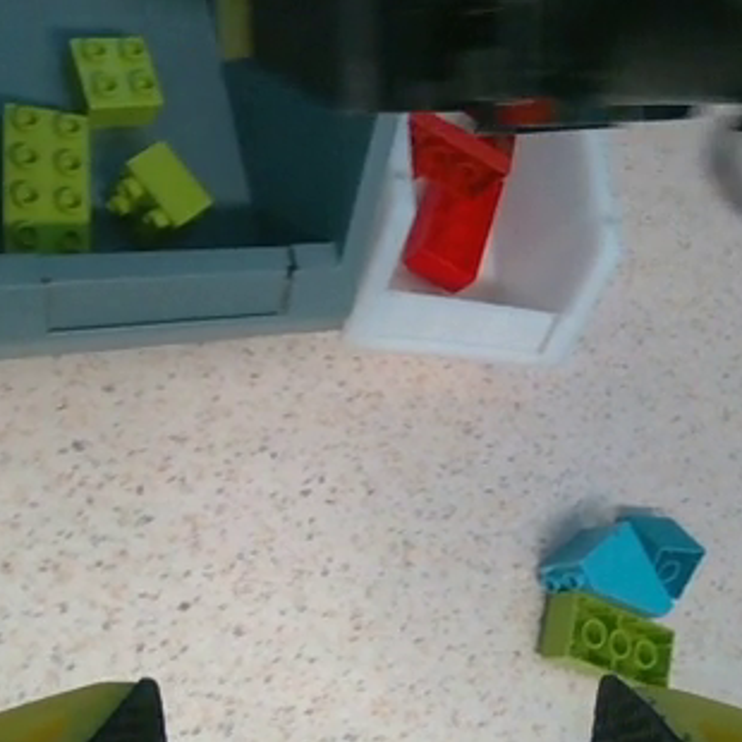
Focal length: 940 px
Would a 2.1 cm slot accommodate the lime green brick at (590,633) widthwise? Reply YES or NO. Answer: NO
